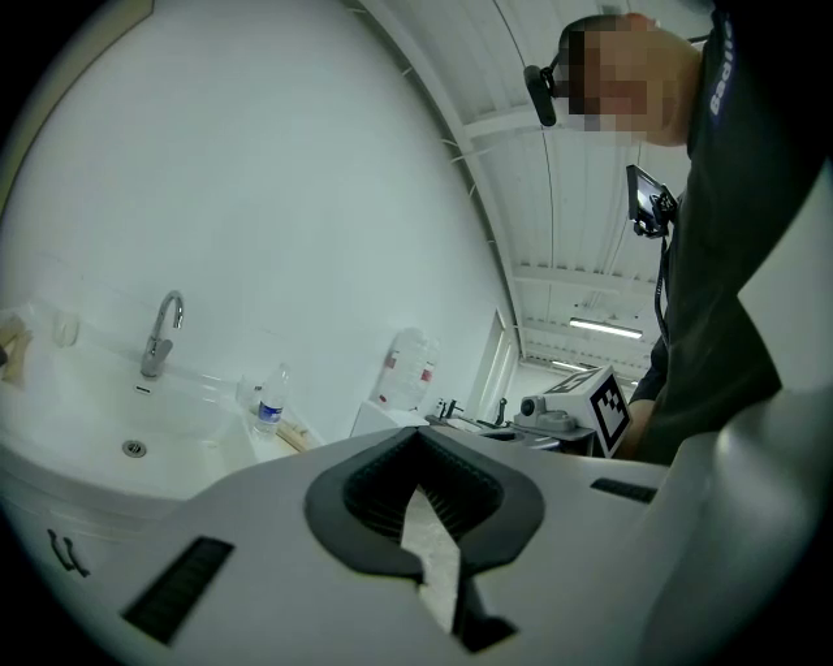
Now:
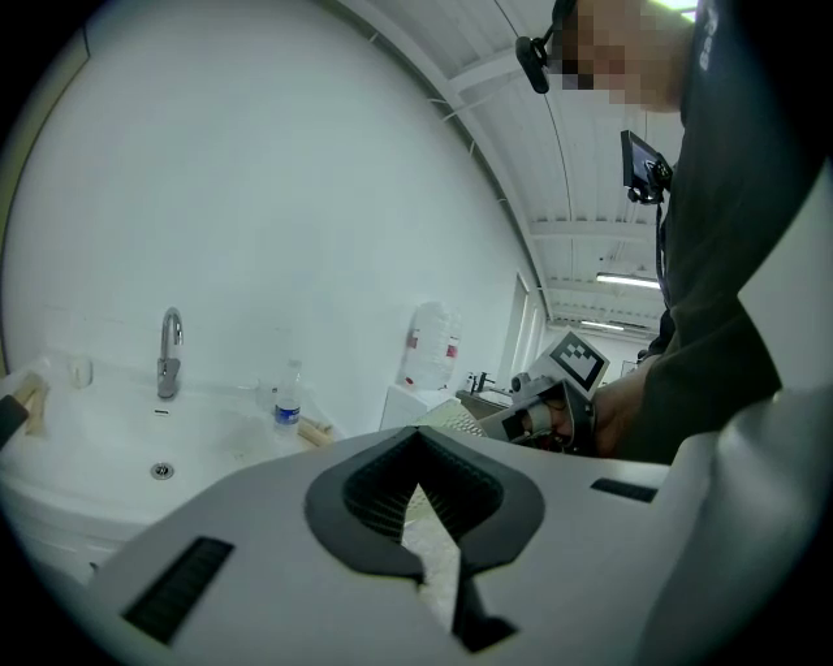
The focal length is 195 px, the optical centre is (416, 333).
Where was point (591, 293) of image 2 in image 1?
[564, 335]
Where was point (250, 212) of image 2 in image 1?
[264, 216]
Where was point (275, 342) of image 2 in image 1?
[263, 343]
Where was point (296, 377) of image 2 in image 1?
[283, 379]
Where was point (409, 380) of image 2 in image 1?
[382, 398]
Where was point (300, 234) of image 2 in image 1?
[305, 246]
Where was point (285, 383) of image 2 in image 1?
[270, 382]
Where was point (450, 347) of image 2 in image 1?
[426, 372]
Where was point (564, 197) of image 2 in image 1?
[548, 245]
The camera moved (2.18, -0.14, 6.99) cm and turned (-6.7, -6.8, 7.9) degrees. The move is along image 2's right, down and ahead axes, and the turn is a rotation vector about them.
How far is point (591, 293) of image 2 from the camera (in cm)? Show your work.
In image 1: (564, 335)
Lens distortion: too large to triangulate
Estimated depth ≈ 308.4 cm
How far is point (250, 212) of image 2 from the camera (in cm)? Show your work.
In image 1: (264, 216)
Lens distortion: too large to triangulate
Estimated depth ≈ 45.0 cm
